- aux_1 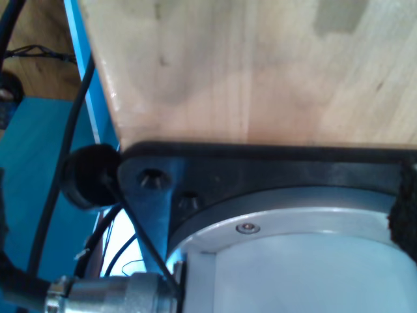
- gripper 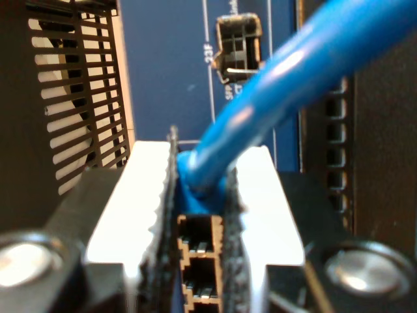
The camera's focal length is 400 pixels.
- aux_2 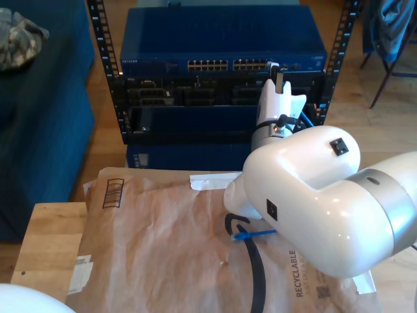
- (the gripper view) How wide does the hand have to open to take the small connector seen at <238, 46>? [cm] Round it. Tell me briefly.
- Maybe 1 centimetre.
